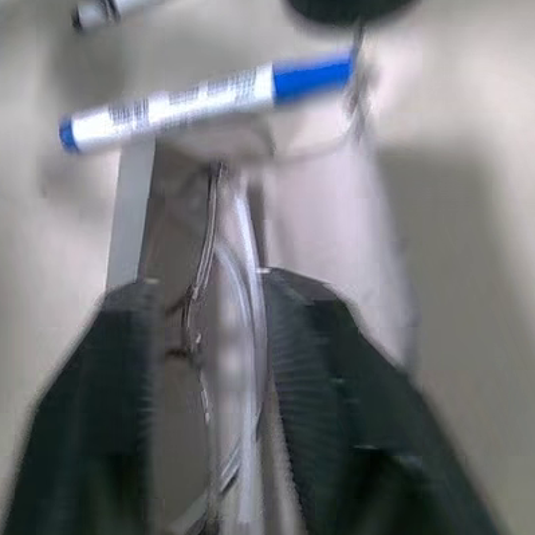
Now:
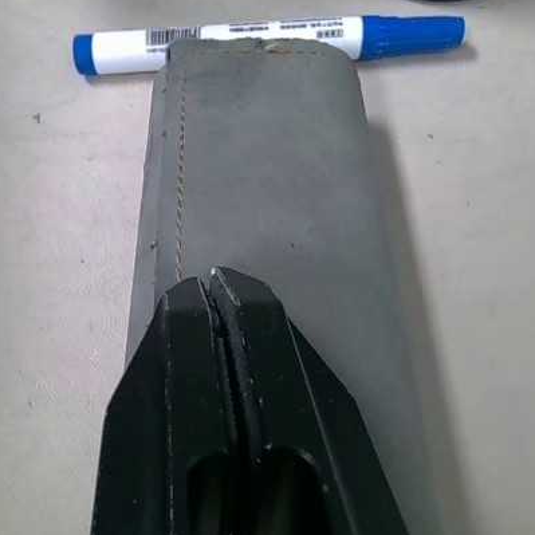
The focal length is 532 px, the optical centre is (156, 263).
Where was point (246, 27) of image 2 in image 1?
[176, 101]
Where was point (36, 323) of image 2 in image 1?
[48, 350]
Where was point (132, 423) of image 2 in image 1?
on the gripper
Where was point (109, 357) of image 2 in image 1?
hidden
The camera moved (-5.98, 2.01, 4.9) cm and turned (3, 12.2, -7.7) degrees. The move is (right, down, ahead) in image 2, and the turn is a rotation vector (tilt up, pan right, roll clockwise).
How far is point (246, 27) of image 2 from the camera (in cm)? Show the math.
Same point in image 1: (176, 101)
Lens distortion: small
Without the rotation = (176, 101) rotated by (-3, -12.2, 7.7) degrees = (82, 126)
Parallax in x = 82 - 246 = -164 px
Pixels from centre = 82 - 156 = -74 px
Depth = (focal length * move right - pixels from centre * move ahead) / parallax = (532 * (-5.98) - (-74) * 4.9) / (-164) = (-3181.36 - (-362.6)) / (-164) = -2818.76 / (-164) = 17.2 cm
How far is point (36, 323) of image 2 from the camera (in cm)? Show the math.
Same point in image 1: (48, 350)
Lens distortion: small
Without the rotation = (48, 350) rotated by (-3, -12.2, 7.7) degrees = (-93, 362)
Parallax in x = -93 - 36 = -129 px
Pixels from centre = -93 - 156 = -249 px
Depth = (focal length * move right - pixels from centre * move ahead) / parallax = (532 * (-5.98) - (-249) * 4.9) / (-129) = (-3181.36 - (-1220.1)) / (-129) = -1961.26 / (-129) = 15.2 cm
